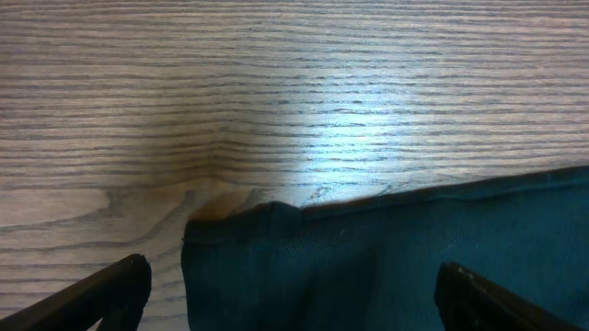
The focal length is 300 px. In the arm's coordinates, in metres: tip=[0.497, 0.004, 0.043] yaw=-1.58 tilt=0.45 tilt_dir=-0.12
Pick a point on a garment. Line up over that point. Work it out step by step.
Garment: pixel (324, 268)
Where the gripper would land: (287, 237)
Gap right in the image ≈ 0.017 m
Gap up in the image ≈ -0.015 m
Image right, in the arm's axes = (cos(yaw), sin(yaw)) = (cos(-1.58), sin(-1.58)) = (-0.009, -1.000)
Image up, in the arm's axes = (-sin(yaw), cos(yaw)) = (1.000, -0.009)
Move = gap right × image right + gap up × image up = 0.017 × (-0.009, -1.000) + (-0.015) × (1.000, -0.009) = (-0.015, -0.017) m
New position = tip + move = (0.497, 0.004) + (-0.015, -0.017) = (0.482, -0.013) m
Distance to move = √((-0.015)² + (-0.017)²) = 0.023 m
Lined up to begin with (within 0.02 m)? 0.023 ≥ 0.02, so no
